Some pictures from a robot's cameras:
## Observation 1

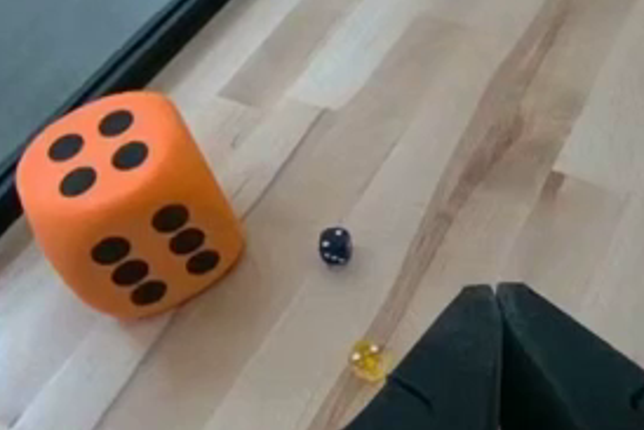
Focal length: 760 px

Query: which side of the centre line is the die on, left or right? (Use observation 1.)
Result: Left.
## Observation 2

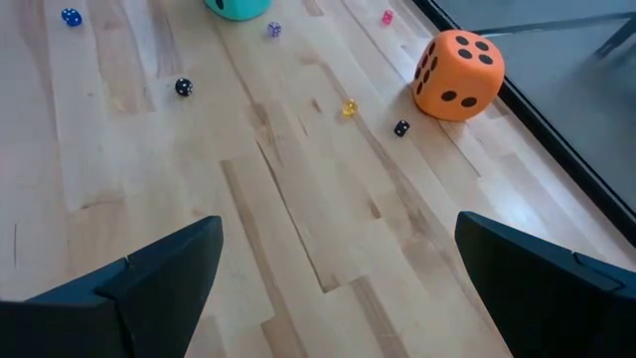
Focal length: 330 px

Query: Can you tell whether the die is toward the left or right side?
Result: Right.
